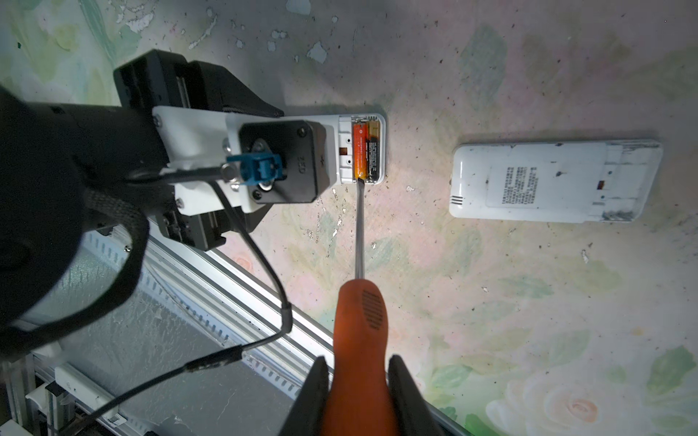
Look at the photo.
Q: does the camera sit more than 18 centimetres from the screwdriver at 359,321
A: no
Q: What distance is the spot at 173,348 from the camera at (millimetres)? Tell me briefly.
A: The spot at 173,348 sits 377 millimetres from the camera.
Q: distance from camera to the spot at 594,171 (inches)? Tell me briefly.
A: Relative to the camera, the spot at 594,171 sits at a depth of 6.6 inches.
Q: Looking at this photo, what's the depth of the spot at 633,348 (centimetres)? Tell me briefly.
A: The camera sees the spot at 633,348 at a depth of 21.5 centimetres.
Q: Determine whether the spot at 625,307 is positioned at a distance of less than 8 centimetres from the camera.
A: no
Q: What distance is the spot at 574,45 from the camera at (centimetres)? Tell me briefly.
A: Relative to the camera, the spot at 574,45 sits at a depth of 16.2 centimetres.
